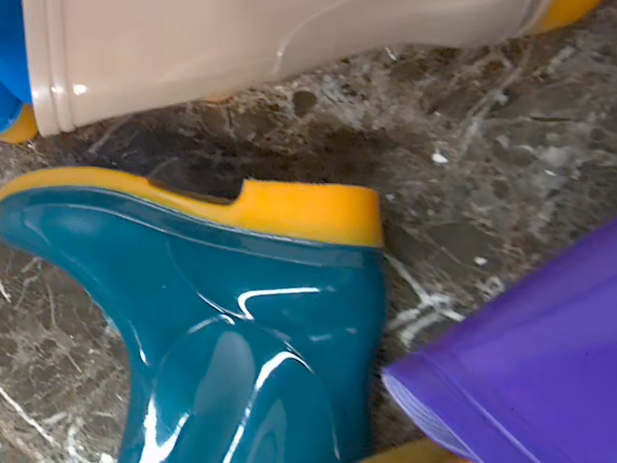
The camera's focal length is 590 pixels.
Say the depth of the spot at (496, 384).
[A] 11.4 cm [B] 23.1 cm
[B] 23.1 cm
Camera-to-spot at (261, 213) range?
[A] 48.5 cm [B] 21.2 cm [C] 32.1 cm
[C] 32.1 cm
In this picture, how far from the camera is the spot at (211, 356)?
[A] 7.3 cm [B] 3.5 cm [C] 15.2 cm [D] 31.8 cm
[D] 31.8 cm
